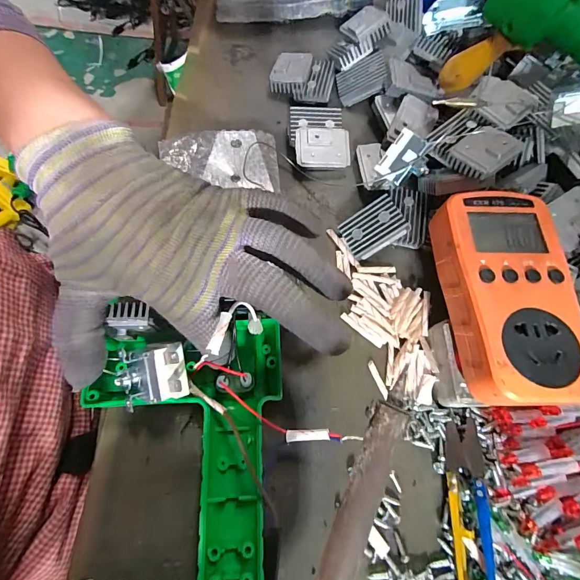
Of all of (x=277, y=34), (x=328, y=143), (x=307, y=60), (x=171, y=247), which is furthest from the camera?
(x=277, y=34)

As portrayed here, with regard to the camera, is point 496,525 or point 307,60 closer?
point 496,525

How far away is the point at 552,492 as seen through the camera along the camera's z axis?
201 mm

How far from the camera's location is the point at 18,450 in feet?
0.769

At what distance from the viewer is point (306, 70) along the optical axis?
0.998 feet

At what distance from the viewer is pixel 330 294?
0.191 m

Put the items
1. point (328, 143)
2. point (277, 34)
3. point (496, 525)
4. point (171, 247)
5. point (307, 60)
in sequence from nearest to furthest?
point (171, 247) → point (496, 525) → point (328, 143) → point (307, 60) → point (277, 34)

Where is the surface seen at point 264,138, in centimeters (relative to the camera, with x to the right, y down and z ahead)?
(-2.1, -12.7, 27.9)

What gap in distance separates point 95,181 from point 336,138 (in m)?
0.191

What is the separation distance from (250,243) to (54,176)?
0.338 ft

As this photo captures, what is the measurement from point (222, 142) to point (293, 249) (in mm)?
139

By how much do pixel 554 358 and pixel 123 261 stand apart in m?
0.229

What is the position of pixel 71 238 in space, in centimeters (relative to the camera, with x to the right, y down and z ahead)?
(-11.0, -2.7, 17.1)

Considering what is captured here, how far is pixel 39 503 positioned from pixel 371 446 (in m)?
0.265

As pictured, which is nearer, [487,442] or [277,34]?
[487,442]

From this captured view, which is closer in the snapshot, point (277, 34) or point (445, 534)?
point (445, 534)

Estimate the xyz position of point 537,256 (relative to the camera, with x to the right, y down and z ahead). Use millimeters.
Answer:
(148, -21, 209)

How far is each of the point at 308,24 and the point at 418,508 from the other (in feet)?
1.431

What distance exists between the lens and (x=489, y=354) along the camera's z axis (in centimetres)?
18.9

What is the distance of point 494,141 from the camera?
0.805ft

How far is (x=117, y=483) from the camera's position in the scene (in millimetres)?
219

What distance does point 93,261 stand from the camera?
17.0 centimetres

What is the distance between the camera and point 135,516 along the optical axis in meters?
0.213
